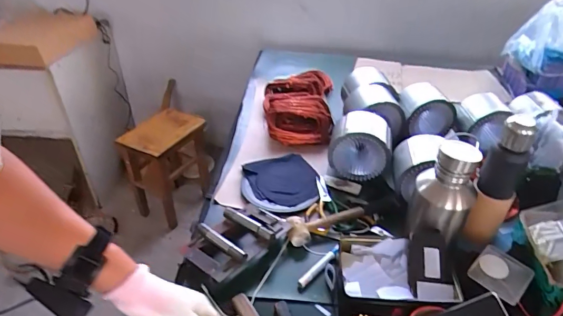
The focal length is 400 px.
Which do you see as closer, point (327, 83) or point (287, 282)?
point (287, 282)

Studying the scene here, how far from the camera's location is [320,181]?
101.2 cm

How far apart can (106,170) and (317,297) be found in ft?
4.92

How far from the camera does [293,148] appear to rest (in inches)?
44.49

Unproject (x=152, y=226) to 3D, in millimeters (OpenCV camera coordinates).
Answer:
(-609, 328, 1915)

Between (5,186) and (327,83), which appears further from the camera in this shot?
(327,83)

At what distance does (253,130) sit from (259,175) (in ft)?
0.65

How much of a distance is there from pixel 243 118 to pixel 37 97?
3.482 ft

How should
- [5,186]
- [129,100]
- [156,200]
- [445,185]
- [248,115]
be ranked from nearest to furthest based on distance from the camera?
[5,186], [445,185], [248,115], [156,200], [129,100]

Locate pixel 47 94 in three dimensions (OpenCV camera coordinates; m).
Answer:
(-0.983, -0.265, 1.730)

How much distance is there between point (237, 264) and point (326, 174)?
1.233 feet

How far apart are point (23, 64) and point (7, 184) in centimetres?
147.8

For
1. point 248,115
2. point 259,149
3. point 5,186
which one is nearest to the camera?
point 5,186

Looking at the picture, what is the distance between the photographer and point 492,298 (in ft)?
2.08

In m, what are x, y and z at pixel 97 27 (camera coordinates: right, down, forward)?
(-0.882, -0.628, 1.969)

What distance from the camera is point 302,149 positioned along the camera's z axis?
1.12m

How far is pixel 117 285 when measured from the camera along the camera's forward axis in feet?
1.51

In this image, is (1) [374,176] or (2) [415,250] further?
(1) [374,176]

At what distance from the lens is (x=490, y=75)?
1.56 metres

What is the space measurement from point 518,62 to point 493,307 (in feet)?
3.71

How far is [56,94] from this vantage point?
68.53 inches

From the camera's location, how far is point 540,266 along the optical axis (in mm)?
755

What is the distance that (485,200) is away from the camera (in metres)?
0.80
